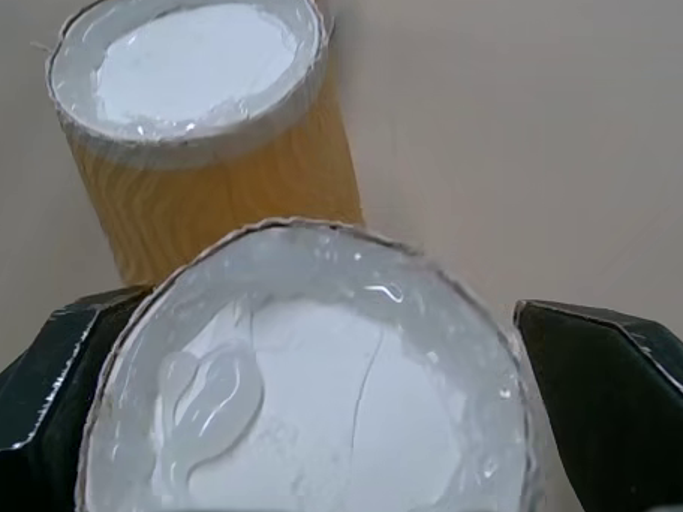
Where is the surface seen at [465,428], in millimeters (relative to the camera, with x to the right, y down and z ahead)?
(14, 20, 70)

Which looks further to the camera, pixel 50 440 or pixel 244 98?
pixel 244 98

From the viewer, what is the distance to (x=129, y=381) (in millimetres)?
65

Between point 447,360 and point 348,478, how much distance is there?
19 mm

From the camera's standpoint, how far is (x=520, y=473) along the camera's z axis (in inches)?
2.65

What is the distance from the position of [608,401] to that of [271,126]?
69mm

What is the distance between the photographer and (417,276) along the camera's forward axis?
3.09 inches

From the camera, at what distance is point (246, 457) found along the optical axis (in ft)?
0.217

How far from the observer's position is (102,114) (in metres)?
0.106

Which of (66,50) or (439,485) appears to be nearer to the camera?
(439,485)

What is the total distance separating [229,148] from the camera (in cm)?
10.4

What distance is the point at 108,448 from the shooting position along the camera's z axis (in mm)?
61

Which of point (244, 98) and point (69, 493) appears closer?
point (69, 493)

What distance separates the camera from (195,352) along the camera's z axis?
0.231ft

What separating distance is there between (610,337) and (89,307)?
2.70 inches

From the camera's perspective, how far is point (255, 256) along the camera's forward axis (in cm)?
7.8

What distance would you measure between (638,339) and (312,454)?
0.042 meters

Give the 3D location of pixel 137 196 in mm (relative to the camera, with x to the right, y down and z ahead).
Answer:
(-39, -11, 111)

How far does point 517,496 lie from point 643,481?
0.016 meters

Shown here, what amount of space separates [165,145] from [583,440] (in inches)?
3.13

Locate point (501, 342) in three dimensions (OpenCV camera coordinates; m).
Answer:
(0.020, 0.011, 0.075)
